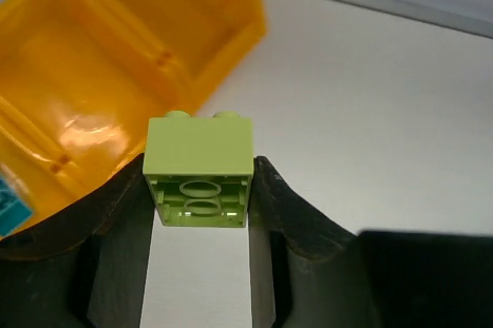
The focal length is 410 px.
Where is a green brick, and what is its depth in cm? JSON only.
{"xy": [197, 168], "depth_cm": 11.6}
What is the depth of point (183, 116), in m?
0.12
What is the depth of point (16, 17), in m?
0.34
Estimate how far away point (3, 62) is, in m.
0.39
